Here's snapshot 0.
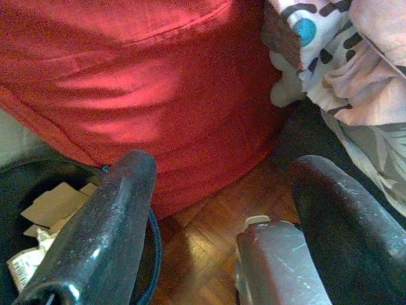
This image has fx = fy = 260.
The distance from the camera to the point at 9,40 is 16.5 centimetres.
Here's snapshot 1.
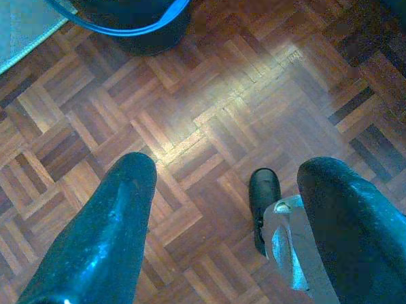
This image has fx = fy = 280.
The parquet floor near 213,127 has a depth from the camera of 66.3 centimetres.
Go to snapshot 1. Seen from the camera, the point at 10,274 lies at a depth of 66.3 centimetres.
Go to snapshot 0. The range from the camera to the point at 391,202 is 37.7 centimetres.
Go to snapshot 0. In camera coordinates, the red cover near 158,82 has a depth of 28.8 centimetres.
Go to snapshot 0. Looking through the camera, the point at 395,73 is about 22.7 centimetres away.
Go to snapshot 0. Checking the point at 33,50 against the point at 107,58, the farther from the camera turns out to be the point at 107,58.
